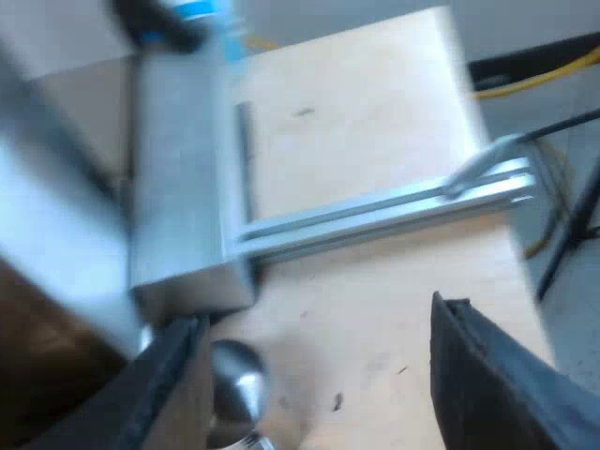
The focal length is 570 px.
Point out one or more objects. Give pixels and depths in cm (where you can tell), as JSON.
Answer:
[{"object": "grey floor", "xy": [553, 105], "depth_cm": 139.1}, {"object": "yellow cable", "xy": [539, 80]}, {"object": "grooved aluminium rail", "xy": [375, 213], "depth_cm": 49.1}]

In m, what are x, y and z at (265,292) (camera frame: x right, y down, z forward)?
(-0.037, 0.051, 0.503)

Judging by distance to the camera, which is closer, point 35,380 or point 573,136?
point 35,380

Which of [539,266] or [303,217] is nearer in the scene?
[303,217]

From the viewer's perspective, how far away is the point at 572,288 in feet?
3.909

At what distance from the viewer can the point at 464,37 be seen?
4.046 feet

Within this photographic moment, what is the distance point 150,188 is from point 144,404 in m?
0.439

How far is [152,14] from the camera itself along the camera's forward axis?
54.9 cm

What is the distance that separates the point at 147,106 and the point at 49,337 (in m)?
0.255

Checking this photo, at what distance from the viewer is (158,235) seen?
47.2cm

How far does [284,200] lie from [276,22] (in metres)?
0.651

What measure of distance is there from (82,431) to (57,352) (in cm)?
36.5

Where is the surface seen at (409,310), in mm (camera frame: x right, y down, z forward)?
(82, 61, 464)

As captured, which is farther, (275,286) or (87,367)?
(275,286)

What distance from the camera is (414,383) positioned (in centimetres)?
43.4

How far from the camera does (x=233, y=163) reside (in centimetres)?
53.2

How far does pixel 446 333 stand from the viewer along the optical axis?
0.367 feet

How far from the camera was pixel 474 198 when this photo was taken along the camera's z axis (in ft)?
1.563
